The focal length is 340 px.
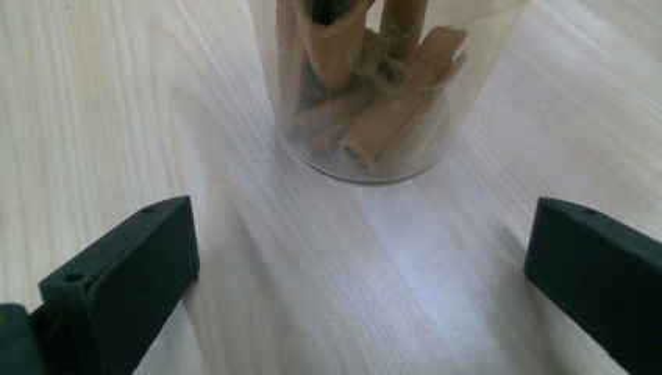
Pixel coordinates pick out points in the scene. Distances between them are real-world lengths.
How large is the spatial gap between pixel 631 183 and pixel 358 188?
0.089m

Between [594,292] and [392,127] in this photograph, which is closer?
[594,292]

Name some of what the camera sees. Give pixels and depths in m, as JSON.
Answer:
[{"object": "cinnamon jar", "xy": [386, 86], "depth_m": 0.078}]

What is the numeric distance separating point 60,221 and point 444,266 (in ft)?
0.381

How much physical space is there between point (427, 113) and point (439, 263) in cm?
4.2

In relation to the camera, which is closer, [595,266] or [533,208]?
[595,266]

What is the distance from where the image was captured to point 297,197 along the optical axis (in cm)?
10.7

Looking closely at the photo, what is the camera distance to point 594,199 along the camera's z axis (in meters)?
0.106

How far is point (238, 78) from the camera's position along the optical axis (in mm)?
130

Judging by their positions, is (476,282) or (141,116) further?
(141,116)

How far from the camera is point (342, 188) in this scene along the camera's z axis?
0.108m

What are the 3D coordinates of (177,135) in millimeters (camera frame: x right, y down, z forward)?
(-53, -18, 118)

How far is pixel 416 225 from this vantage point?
0.336 feet

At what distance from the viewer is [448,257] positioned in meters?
0.098

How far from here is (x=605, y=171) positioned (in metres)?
0.111

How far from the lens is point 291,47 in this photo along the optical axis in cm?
7.8

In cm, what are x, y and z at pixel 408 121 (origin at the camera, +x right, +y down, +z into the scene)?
(2.0, -1.7, 8.8)

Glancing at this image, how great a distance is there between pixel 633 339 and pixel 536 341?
30mm
